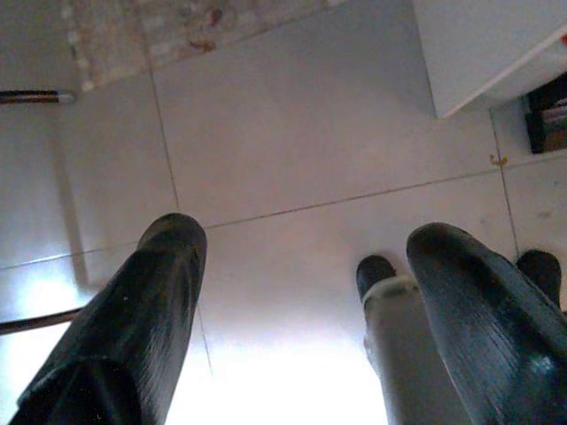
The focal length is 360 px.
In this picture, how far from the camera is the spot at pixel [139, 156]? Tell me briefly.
67.8 cm, roughly.
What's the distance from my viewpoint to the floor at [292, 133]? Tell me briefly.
63.7 cm or so.
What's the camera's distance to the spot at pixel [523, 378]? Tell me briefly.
Depth: 5.9 cm.
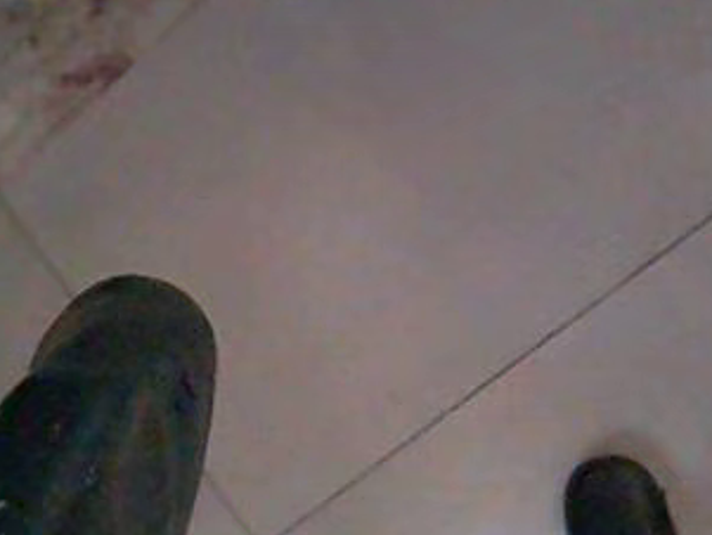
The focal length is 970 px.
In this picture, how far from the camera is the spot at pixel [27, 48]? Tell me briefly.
68.0 cm, roughly.
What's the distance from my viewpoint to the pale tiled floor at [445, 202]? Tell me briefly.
63.8 cm or so.
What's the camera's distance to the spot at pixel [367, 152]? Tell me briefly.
Depth: 64.6 cm.
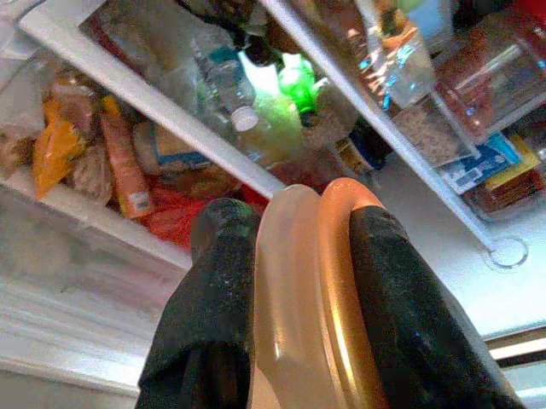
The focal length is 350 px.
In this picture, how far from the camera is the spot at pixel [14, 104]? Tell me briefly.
36.2 cm, roughly.
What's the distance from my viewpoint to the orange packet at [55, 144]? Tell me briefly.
40.9 cm or so.
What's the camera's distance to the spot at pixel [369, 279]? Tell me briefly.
Depth: 7.0 cm.
